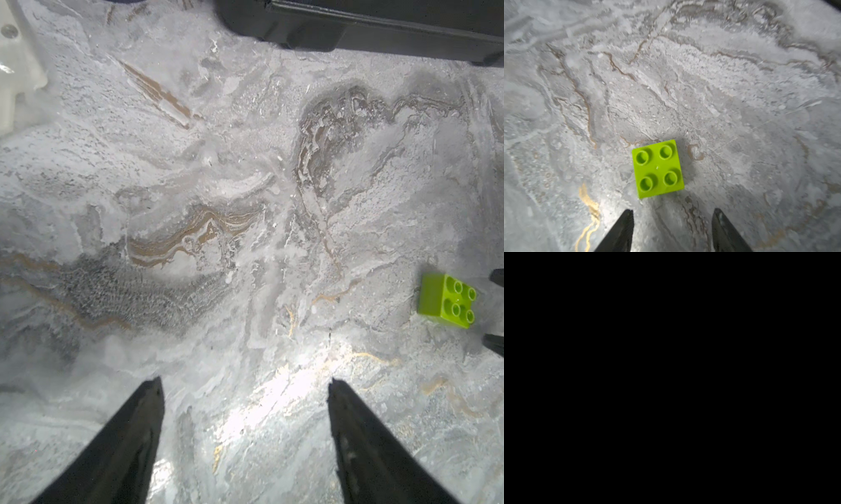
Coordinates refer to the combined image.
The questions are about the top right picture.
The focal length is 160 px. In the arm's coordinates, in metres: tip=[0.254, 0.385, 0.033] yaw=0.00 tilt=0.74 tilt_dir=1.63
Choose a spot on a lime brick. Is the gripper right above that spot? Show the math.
Lime brick: at (657, 169)
Going straight down, the gripper lands at: (676, 211)
Error right in the image ≈ -0.012 m
Error up in the image ≈ 0.027 m
Image right, in the arm's axes = (cos(yaw), sin(yaw)) = (cos(0.00), sin(0.00)) = (1.000, 0.000)
Image up, in the arm's axes = (-sin(yaw), cos(yaw)) = (0.000, 1.000)
Move = error right × image right + error up × image up = -0.012 × (1.000, 0.000) + 0.027 × (0.000, 1.000) = (-0.012, 0.027) m
Goal = tip + move = (0.254, 0.385) + (-0.012, 0.027) = (0.242, 0.412) m
Length of the move = √((-0.012)² + 0.027²) = 0.030 m
Lined up (within 0.02 m)? 0.030 ≥ 0.02, so no
